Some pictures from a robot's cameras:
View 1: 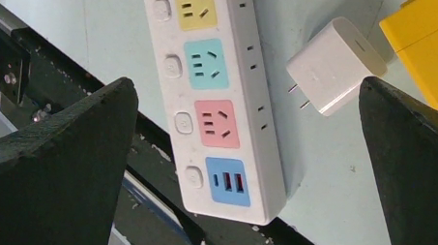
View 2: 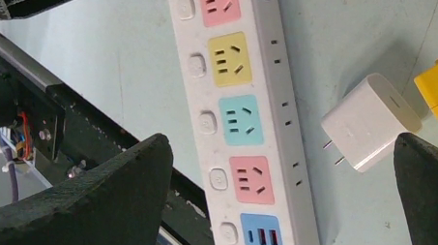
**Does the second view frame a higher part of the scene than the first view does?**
yes

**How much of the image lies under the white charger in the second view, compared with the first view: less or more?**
less

